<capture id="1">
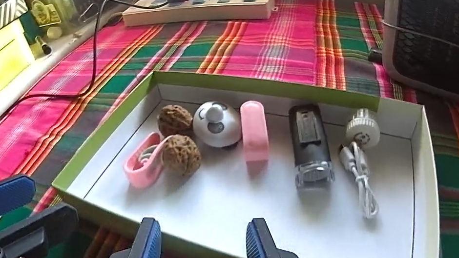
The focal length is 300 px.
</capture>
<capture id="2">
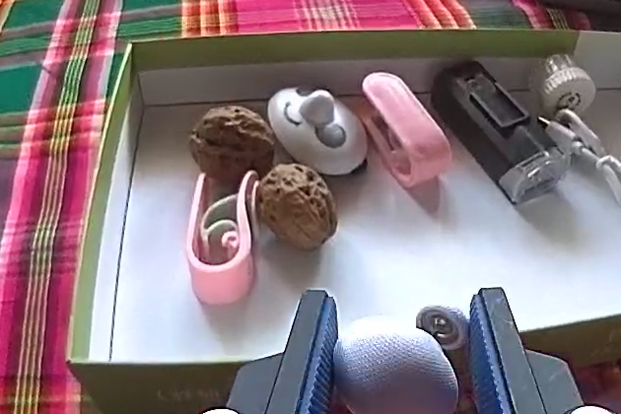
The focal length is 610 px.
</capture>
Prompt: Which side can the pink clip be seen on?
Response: Right

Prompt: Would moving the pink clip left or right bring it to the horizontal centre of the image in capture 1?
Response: Right

